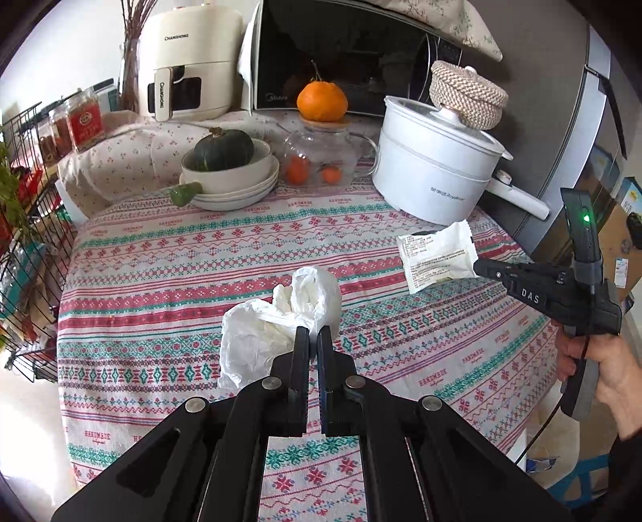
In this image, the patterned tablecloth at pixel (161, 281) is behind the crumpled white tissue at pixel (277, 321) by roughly 15.1 cm.
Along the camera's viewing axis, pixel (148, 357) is 20.3 cm out.
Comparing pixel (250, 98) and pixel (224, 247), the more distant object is pixel (250, 98).
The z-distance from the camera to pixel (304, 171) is 41.4 cm.
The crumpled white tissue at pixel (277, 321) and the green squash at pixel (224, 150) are 31.7 cm apart.
